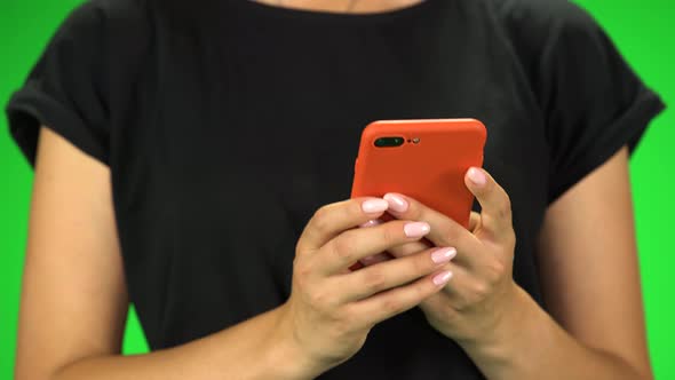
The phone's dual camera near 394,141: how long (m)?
0.027 m.
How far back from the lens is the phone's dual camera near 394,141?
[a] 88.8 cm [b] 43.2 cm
a
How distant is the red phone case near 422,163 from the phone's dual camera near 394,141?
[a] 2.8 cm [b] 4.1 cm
a
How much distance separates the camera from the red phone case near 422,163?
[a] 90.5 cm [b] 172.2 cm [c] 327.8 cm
a
